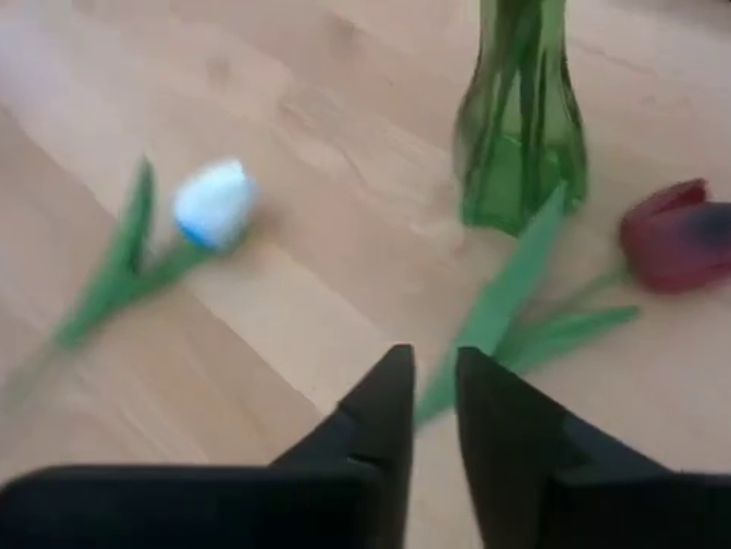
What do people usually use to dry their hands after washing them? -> A towel
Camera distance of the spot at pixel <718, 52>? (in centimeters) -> Depth: 24.3 cm.
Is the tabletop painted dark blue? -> No, the tabletop is a light wood colour.
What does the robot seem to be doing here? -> Arranging flowers in a vase
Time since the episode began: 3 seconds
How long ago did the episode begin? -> 3 seconds ago
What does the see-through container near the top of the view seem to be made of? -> It seems to be made of glass.
